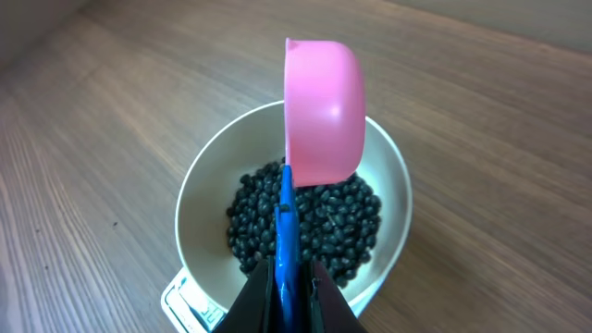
viewer distance to the pink scoop at (322, 110)	5.0 in
viewer distance to the point at (442, 59)	13.9 in
viewer distance to the point at (95, 253)	13.9 in
viewer distance to the point at (213, 248)	9.5 in
viewer distance to the point at (55, 149)	18.3 in
